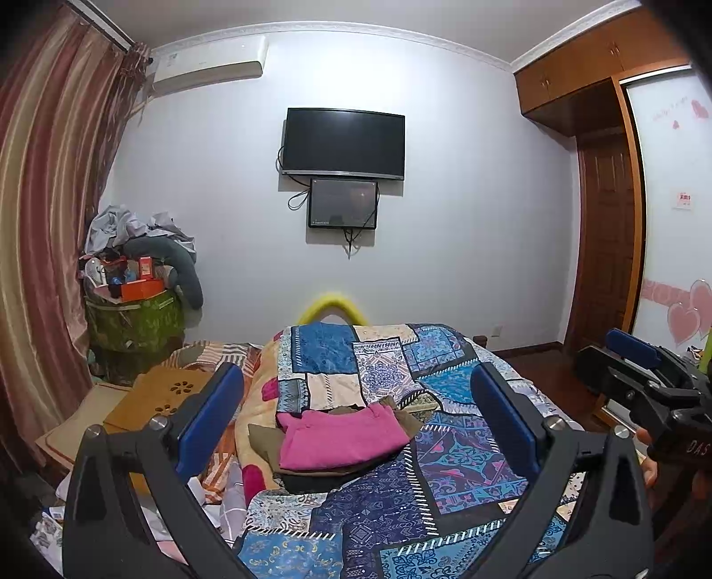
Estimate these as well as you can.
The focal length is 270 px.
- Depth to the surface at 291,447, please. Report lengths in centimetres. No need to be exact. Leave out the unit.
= 46
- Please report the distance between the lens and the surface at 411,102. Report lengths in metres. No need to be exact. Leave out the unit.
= 1.51
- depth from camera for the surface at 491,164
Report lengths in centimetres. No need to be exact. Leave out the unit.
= 167
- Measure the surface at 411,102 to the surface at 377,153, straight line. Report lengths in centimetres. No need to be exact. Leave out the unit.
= 52
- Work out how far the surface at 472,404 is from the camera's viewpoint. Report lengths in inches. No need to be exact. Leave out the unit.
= 23
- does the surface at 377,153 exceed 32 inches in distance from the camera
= yes
